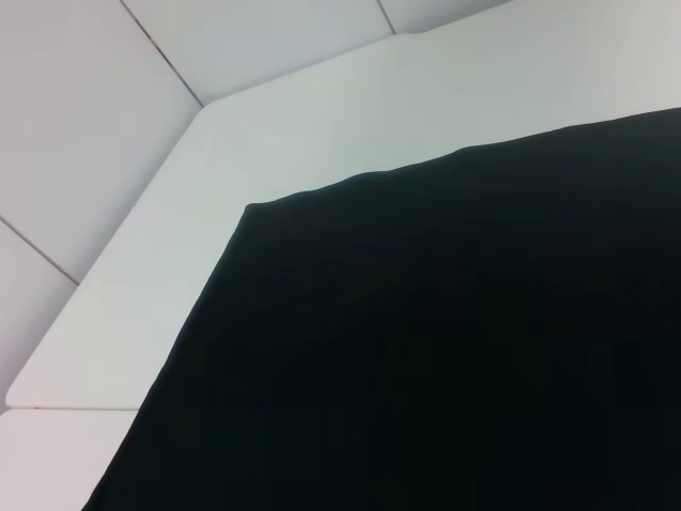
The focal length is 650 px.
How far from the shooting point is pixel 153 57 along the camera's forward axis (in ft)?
3.379

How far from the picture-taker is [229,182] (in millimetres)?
867

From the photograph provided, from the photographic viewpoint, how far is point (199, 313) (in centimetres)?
68.1

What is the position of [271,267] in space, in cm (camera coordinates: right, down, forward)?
(-7.2, 1.3, 67.0)

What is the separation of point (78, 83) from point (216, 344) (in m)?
0.508

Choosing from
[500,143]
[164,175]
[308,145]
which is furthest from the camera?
[164,175]

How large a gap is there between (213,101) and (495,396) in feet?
2.702

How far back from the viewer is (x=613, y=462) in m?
0.358

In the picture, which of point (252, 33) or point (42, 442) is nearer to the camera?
point (42, 442)

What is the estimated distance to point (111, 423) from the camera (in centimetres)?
63.5

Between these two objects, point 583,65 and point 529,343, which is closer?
point 529,343

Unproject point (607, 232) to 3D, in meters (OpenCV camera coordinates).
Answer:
(0.192, -0.017, 0.468)

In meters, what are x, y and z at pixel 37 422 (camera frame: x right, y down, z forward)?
(-0.327, 0.181, 0.709)

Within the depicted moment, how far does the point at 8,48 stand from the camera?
2.755 ft

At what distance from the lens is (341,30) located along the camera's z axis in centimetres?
91.9

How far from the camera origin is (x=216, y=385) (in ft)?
1.922

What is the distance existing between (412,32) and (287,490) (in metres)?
0.645

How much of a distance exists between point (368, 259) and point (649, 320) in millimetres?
255

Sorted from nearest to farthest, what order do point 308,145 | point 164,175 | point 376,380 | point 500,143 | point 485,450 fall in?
point 485,450 → point 376,380 → point 500,143 → point 308,145 → point 164,175

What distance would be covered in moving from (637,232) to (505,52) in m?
0.336

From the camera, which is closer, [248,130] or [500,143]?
[500,143]

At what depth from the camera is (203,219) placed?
0.833 meters

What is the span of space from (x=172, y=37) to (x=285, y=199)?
0.422 m
